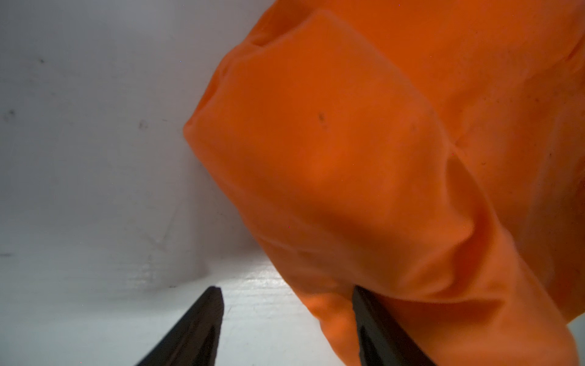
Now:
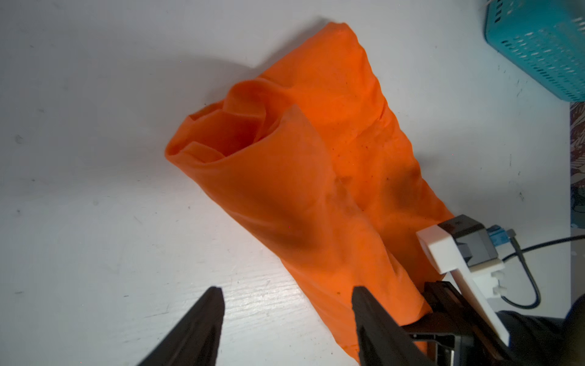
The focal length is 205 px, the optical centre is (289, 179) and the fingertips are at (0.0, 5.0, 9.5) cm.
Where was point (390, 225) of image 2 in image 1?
[539, 245]
